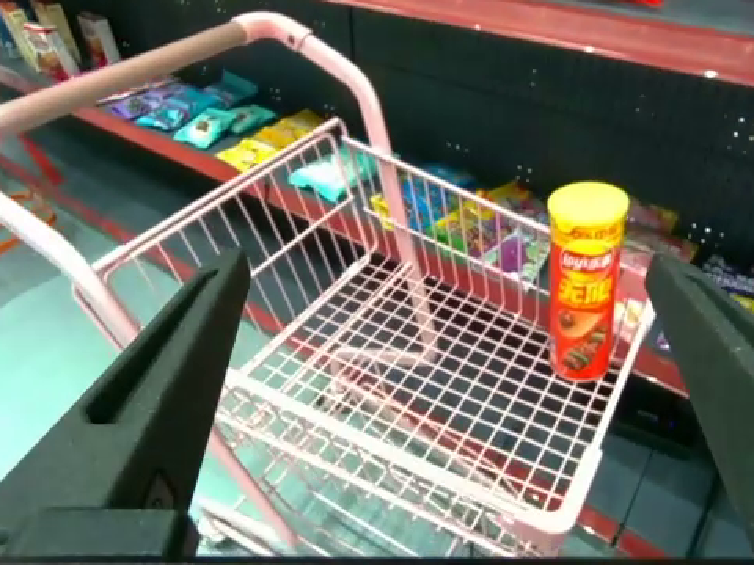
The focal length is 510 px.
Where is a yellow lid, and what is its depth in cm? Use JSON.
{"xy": [589, 204], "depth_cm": 44.8}
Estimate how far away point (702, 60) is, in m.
0.475
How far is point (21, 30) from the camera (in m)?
1.493
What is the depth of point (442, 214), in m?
0.914
